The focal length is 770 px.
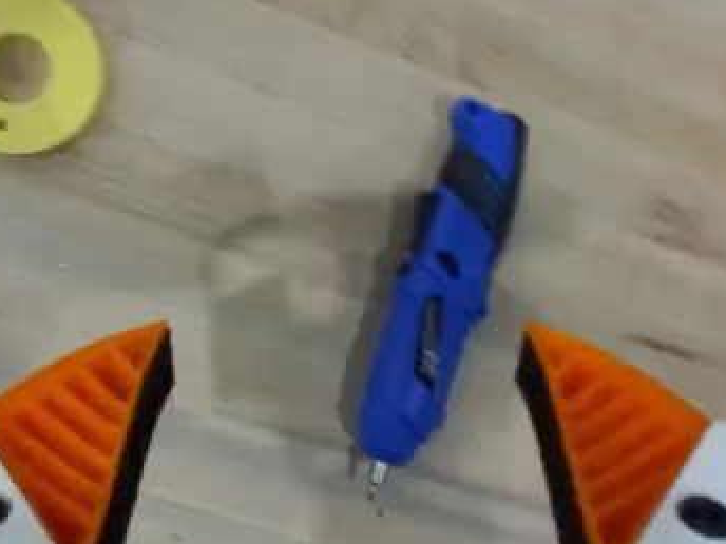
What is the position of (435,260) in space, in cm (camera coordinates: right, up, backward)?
(3.8, 0.6, -41.1)

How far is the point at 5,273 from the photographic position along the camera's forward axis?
415mm

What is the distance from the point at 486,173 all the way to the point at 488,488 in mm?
188

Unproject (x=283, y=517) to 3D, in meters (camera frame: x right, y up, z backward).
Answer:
(-0.046, -0.144, -0.445)

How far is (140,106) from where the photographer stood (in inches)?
16.55

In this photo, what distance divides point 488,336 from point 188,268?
6.98 inches

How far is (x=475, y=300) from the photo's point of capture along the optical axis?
0.415 meters

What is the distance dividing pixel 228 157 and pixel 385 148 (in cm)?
8.8

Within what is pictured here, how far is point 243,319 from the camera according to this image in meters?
0.435

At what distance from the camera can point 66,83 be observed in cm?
40.0

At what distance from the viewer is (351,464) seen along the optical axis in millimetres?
449

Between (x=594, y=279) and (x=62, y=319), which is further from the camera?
(x=594, y=279)

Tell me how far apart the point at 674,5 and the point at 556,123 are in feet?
0.315

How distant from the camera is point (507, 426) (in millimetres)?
460

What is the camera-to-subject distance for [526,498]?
1.525 feet

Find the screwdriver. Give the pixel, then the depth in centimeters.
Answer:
[440,304], 40.7 centimeters

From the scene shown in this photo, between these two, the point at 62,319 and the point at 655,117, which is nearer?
the point at 62,319
